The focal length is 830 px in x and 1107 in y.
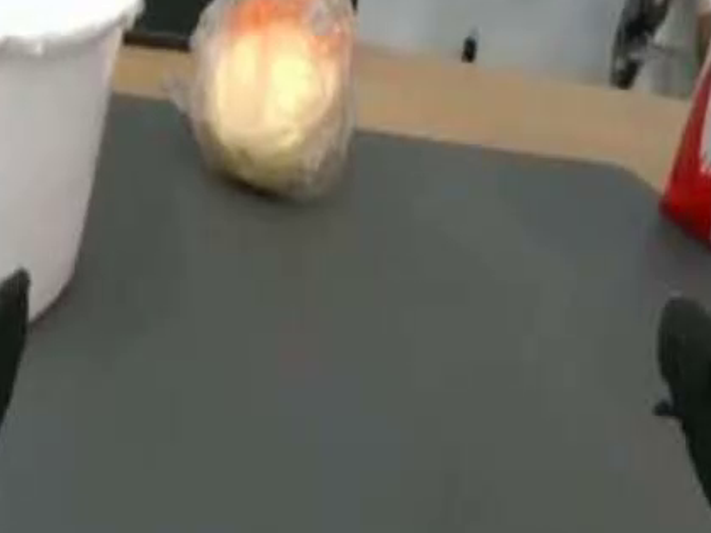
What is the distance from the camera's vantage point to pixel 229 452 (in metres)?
0.288

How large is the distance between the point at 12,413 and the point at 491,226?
31.2 cm

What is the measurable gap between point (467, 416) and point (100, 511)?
0.154 metres

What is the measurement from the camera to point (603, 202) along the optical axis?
23.41 inches

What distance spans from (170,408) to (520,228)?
0.926 feet

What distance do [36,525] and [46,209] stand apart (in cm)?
9.6

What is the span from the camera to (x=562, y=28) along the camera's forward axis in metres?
3.553

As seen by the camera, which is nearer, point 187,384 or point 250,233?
point 187,384

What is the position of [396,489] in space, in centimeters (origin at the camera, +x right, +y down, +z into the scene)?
(1.4, 5.9, 29.2)

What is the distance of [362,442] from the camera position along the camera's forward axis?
30.9cm

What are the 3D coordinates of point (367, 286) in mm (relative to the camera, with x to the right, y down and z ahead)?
(5, 7, 410)

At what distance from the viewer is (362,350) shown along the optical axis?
36.2cm

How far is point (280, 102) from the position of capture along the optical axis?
452 mm

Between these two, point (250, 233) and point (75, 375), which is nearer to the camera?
point (75, 375)

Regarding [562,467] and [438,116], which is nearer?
[562,467]

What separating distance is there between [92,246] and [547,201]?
31.6cm

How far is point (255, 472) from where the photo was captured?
0.283 metres

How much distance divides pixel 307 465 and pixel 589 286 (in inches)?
9.17

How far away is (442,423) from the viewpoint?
0.331 meters

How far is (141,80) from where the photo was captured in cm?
60.8

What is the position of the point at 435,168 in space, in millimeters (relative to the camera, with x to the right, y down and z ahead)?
(53, -49, 572)

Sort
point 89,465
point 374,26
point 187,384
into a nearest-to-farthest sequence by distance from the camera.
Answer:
point 89,465
point 187,384
point 374,26

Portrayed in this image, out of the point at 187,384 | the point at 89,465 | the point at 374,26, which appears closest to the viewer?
the point at 89,465
